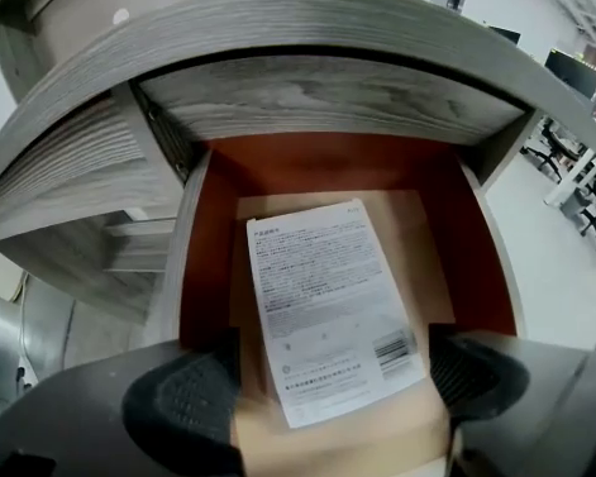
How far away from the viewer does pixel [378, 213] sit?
15.2 centimetres
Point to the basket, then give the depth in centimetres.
I can't tell, because I don't see any basket.
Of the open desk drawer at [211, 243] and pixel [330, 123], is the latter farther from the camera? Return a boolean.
False
